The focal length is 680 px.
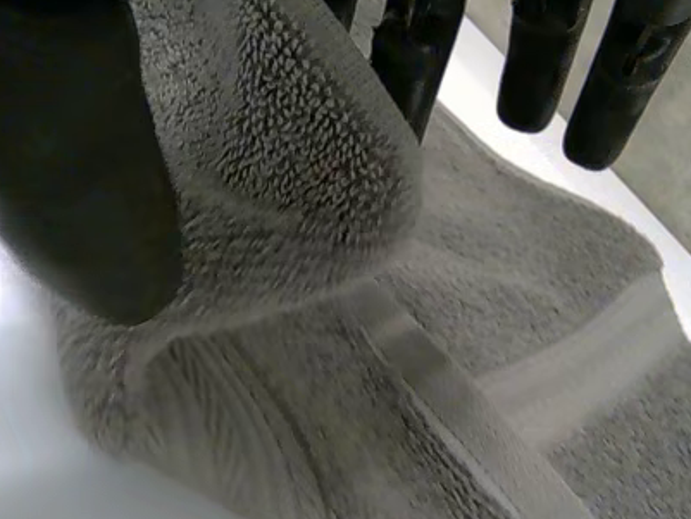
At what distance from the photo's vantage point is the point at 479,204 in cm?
34.7

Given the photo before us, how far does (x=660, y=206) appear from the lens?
64.8 cm

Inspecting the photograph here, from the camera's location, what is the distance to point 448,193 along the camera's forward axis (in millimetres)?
348

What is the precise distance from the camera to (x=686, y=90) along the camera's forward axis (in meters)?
0.634

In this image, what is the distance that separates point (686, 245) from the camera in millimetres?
632

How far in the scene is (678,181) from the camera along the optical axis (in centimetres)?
64.0

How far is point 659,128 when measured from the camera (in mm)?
650
